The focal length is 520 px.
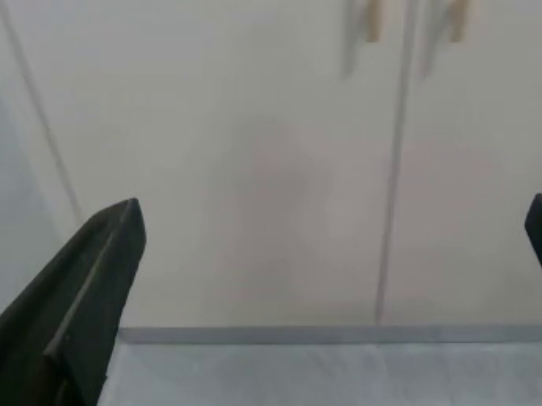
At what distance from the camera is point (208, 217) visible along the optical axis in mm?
663

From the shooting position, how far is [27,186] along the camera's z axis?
613 mm

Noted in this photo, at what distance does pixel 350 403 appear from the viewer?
2.627 ft

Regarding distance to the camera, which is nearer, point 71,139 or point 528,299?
point 71,139

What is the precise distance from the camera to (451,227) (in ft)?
2.183

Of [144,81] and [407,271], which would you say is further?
[407,271]

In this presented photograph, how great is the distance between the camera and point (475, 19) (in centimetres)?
50.9

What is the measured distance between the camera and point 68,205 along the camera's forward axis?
0.653m

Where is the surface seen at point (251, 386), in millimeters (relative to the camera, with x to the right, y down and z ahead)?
(-33, 304, 835)

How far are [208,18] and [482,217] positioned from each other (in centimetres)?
41.3

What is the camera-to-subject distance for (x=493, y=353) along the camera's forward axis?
0.855 metres

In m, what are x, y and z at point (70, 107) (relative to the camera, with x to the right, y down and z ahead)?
(-0.216, -0.102, 0.575)

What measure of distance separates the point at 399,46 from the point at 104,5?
0.950 feet

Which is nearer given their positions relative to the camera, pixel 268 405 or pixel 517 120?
pixel 517 120

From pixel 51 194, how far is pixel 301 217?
1.011ft

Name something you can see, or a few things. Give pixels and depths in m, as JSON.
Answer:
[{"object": "cupboard doors", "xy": [256, 136], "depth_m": 0.591}, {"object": "floor", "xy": [334, 405], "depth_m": 0.800}]

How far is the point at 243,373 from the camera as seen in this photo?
2.802 ft

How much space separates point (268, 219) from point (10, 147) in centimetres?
30.4
